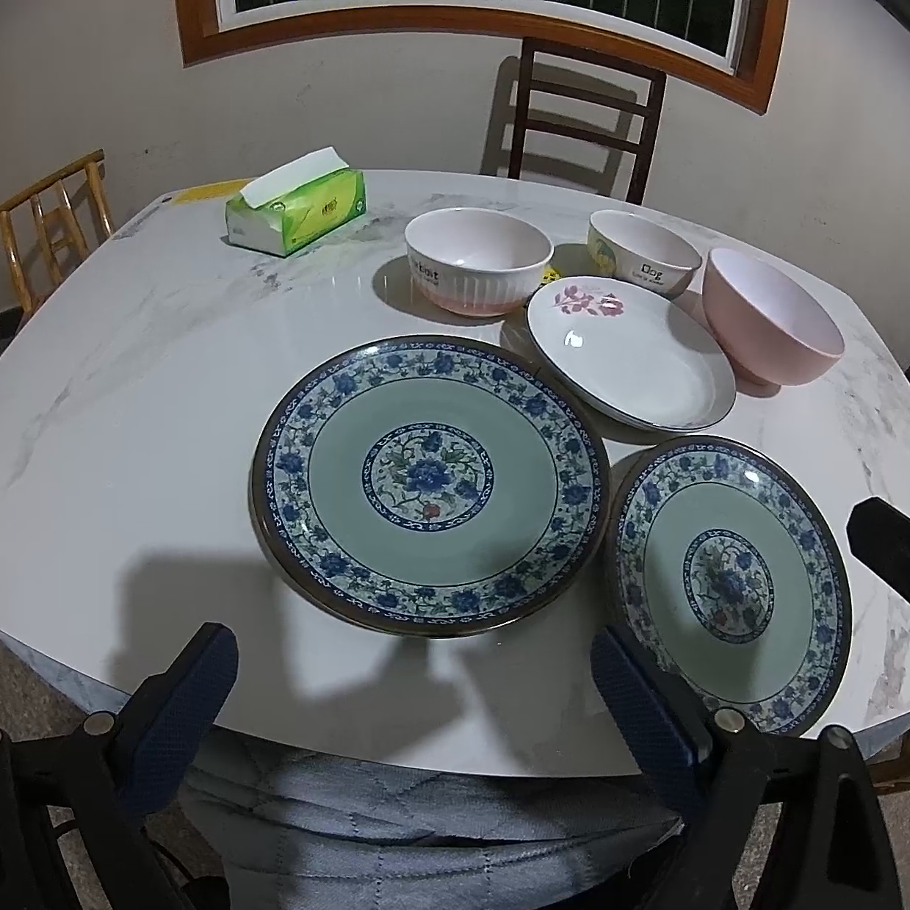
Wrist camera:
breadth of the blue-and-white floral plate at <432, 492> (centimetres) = 19
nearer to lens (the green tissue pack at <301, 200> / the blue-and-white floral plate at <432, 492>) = blue-and-white floral plate
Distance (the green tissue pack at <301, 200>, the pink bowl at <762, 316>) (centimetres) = 42
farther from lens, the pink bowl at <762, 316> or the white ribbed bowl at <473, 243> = white ribbed bowl
